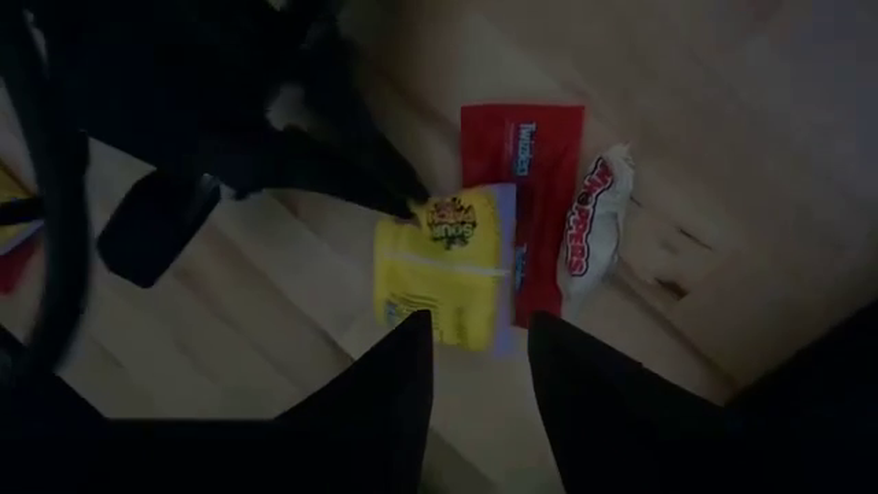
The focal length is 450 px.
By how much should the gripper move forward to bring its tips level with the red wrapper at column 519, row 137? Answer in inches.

~4.5 inches

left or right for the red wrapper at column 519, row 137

right

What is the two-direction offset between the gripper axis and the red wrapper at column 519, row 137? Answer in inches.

right by 1.0 inches / up by 1.3 inches

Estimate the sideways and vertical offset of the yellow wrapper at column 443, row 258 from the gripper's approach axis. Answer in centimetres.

left by 1.0 centimetres / down by 2.6 centimetres

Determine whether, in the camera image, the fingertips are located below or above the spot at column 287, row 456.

above

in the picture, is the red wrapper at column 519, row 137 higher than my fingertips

yes

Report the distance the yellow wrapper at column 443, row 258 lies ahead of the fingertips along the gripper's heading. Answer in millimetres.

~111 millimetres

